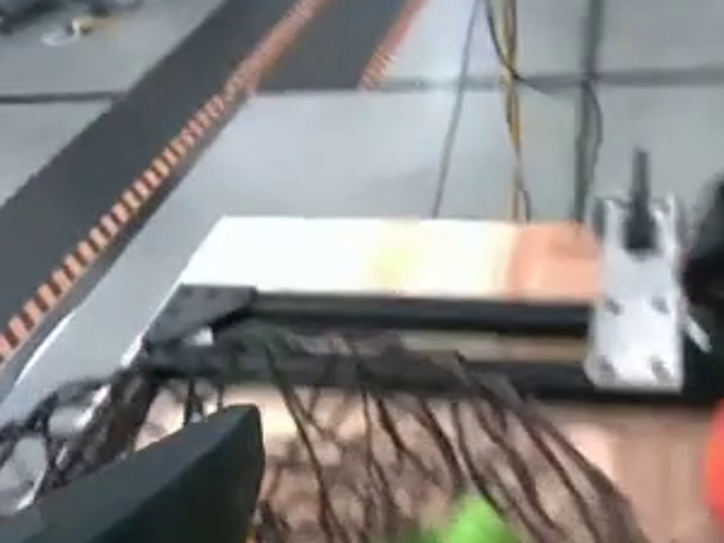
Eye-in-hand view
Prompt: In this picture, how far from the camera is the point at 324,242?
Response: I'd estimate 0.680 m.

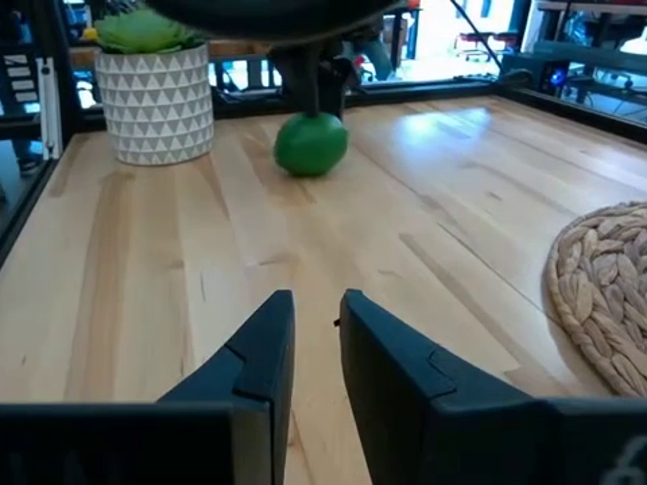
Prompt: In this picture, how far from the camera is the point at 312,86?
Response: I'd estimate 0.455 m.

